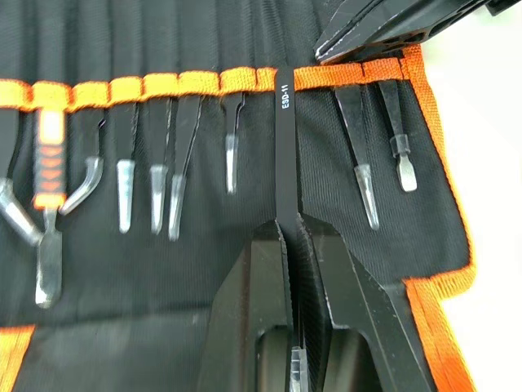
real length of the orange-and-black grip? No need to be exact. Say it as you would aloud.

four centimetres

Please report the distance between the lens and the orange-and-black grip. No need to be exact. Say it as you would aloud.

twelve centimetres

